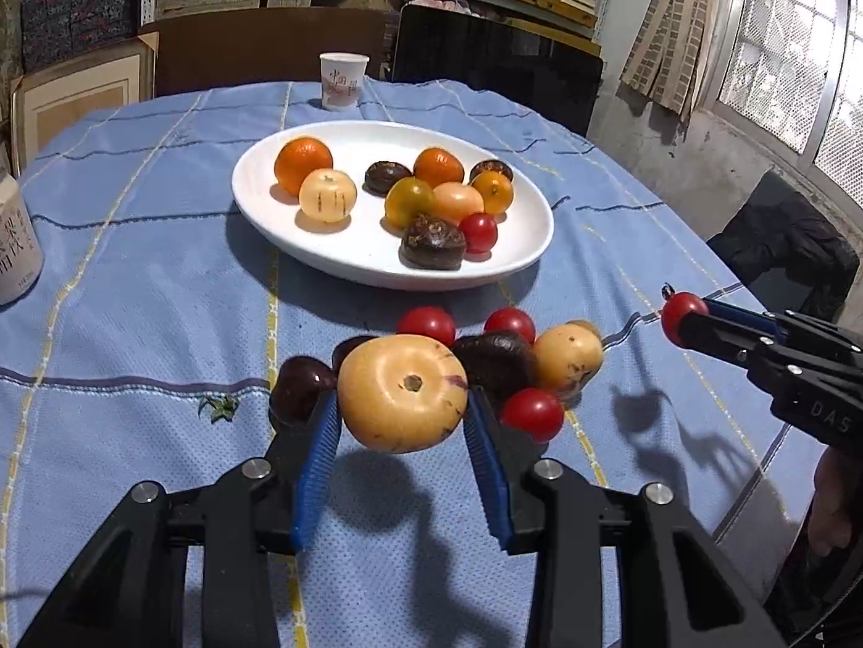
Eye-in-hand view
<question>Compared to 0.019 meters, is the yellow fruit wider?
(a) No
(b) Yes</question>
<answer>(b)</answer>
<question>Camera-to-yellow fruit range?
(a) 0.061 meters
(b) 0.108 meters
(c) 0.191 meters</question>
<answer>(b)</answer>
